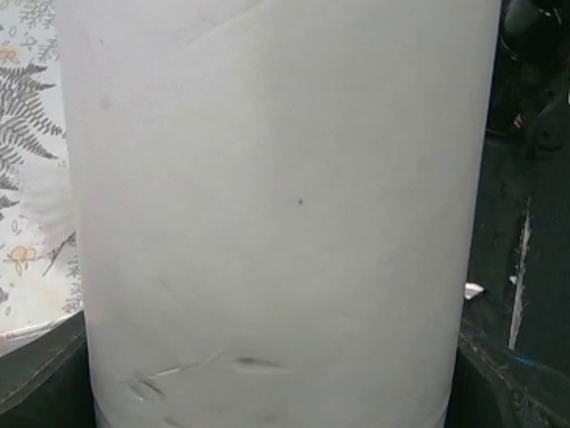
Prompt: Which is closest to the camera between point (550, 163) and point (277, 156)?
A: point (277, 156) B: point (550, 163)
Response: A: point (277, 156)

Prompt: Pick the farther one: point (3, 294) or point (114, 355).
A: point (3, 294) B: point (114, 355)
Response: A: point (3, 294)

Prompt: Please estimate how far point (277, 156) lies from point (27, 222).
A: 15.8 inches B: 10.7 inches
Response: A: 15.8 inches

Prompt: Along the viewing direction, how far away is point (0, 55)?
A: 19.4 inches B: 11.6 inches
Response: A: 19.4 inches

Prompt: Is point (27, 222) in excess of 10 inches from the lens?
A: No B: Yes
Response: B: Yes

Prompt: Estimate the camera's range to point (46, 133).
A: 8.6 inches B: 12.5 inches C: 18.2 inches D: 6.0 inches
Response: C: 18.2 inches

